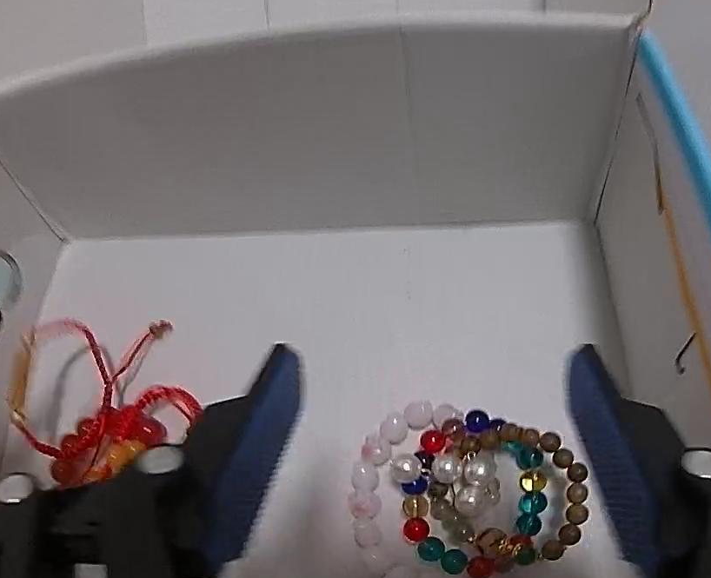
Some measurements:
Of point x=450, y=506 and point x=219, y=254, nearest the camera position is point x=450, y=506.
The z-distance from the camera to point x=54, y=239 is 31.0 centimetres.
Between point x=280, y=285 and point x=415, y=403, the one that comes first in depth is point x=415, y=403.
The distance from the camera to point x=214, y=149 is 24.5 centimetres.
Relative to the camera, point x=647, y=29 sits at a depth of 16.2 centimetres.
The segment joining point x=280, y=285 and point x=450, y=506 has a length of 14.1 centimetres.
Point x=415, y=403 lies at a distance from point x=219, y=254 of about 14.1 centimetres.
